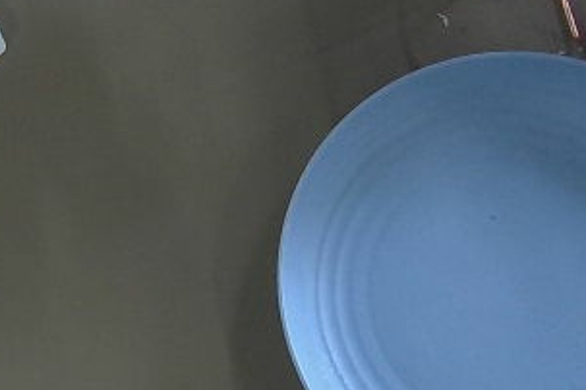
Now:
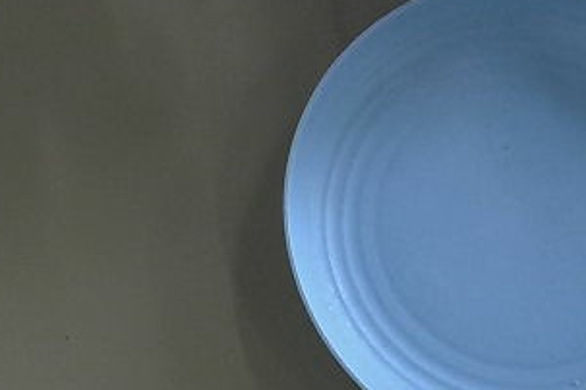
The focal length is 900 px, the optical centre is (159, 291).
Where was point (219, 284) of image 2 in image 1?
[216, 354]
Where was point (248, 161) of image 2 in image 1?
[243, 232]
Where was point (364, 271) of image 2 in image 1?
[357, 340]
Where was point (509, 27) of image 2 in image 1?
[494, 102]
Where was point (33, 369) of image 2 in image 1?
out of view
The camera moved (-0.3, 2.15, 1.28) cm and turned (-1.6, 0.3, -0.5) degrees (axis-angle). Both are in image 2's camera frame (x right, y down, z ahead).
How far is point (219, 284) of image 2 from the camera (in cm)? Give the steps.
In image 1: (216, 354)
Lens distortion: small
With the camera's turn undone = (216, 354) rotated by (1.6, -0.3, 0.5) degrees = (211, 329)
Parallax in y = 329 - 284 = 45 px
Pixels from centre = 329 - 291 = 38 px
Depth = (focal length * move down - pixels from centre * move ahead) / parallax = (900 * 2.15 - 38 * 1.28) / 45 = (1935 - 48.64) / 45 = 1886.36 / 45 = 41.9 cm
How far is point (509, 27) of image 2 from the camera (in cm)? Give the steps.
In image 1: (494, 102)
Lens distortion: small
With the camera's turn undone = (494, 102) rotated by (1.6, -0.3, 0.5) degrees = (492, 79)
Parallax in y = 79 - 27 = 52 px
Pixels from centre = 79 - 291 = -212 px
Depth = (focal length * move down - pixels from centre * move ahead) / parallax = (900 * 2.15 - (-212) * 1.28) / 52 = (1935 - (-271.36)) / 52 = 2206.36 / 52 = 42.4 cm
